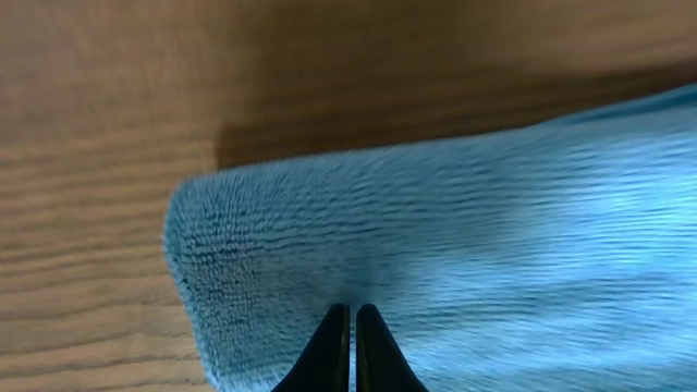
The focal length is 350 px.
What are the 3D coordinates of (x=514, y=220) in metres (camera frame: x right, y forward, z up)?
(0.048, 0.103, -0.007)

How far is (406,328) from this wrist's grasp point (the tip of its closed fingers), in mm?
26

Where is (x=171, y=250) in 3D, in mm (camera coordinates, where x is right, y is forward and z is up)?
(-51, 100, -15)

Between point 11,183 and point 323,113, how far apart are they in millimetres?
103

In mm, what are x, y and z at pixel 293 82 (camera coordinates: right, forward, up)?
(-17, 106, 34)

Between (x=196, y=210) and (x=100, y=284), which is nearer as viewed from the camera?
(x=196, y=210)

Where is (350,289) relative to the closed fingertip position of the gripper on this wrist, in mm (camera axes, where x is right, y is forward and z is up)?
(1, 12, 6)

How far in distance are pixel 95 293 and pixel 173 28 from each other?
0.091 m

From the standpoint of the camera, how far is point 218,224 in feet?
0.324

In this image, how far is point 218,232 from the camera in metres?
0.099

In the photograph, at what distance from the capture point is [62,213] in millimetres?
114

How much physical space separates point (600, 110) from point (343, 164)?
3.00 inches

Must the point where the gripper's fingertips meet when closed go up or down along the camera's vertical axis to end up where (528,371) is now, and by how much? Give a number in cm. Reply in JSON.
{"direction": "down", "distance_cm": 2.5}

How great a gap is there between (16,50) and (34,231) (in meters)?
0.056

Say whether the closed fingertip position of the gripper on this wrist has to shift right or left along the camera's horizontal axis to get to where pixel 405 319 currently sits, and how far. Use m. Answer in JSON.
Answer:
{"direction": "right", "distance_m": 0.018}

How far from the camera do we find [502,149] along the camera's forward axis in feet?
0.321

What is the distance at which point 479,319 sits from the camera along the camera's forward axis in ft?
0.364

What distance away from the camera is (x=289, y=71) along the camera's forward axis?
10.5cm

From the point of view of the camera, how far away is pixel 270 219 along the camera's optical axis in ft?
0.326

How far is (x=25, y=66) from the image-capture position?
0.344ft

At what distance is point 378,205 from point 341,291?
0.029m

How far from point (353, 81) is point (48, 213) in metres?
0.108

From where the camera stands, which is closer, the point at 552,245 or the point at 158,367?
the point at 552,245

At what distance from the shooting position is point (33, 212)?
114 mm
